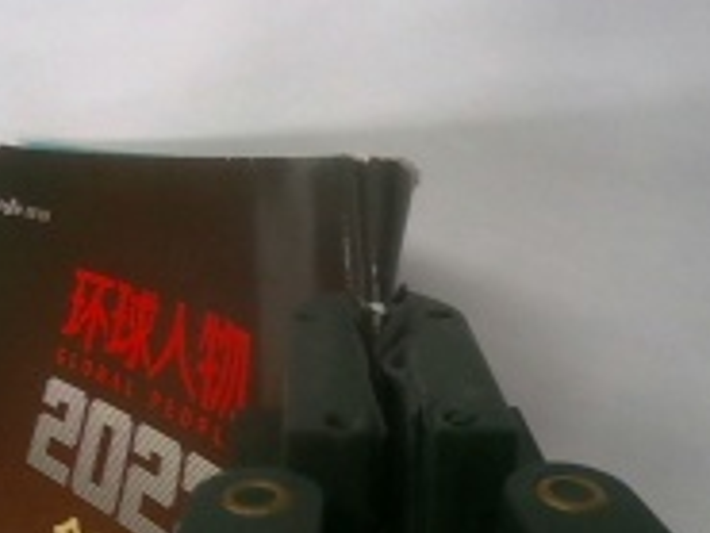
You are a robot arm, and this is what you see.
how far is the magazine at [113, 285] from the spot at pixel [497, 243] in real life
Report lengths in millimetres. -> 93
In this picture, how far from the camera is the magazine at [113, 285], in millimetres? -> 195
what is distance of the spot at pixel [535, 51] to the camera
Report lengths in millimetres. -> 161
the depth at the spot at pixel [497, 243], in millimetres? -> 154
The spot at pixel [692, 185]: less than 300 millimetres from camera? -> Yes
